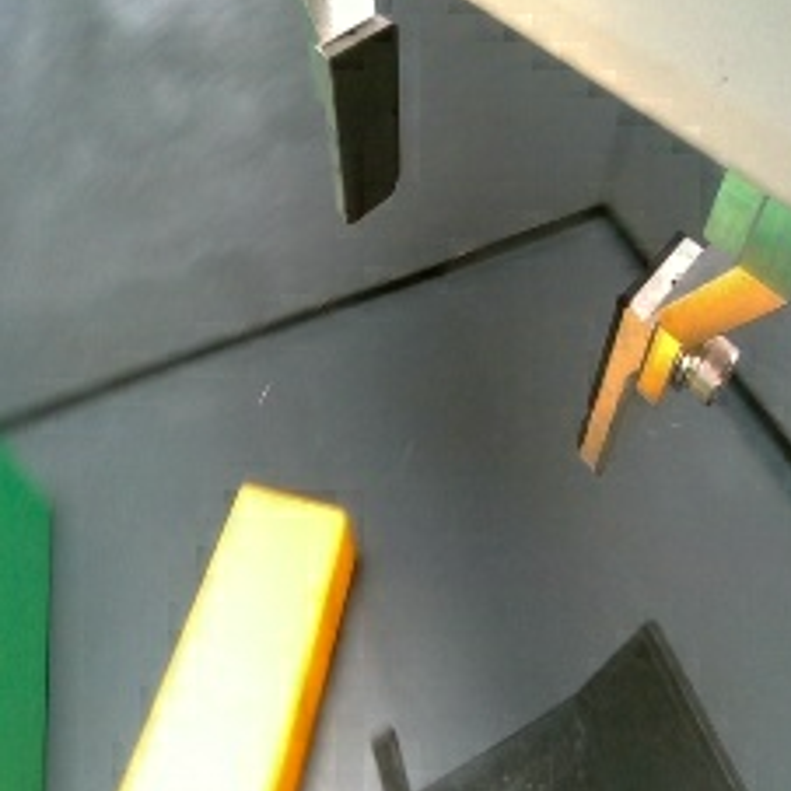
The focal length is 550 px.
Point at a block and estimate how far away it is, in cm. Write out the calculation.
Location: (246, 677)
Endpoints: (171, 662), (316, 716)
Span in the image = √((316 − 171)² + (716 − 662)²) = 155 px
Physical span ≈ 5.5 cm
Distance = focal length × physical span ÷ span in the image = 550 × 5.5 ÷ 155 = 19.5 cm
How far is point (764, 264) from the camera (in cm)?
9.0
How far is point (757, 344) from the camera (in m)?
0.291
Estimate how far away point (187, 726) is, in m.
0.190
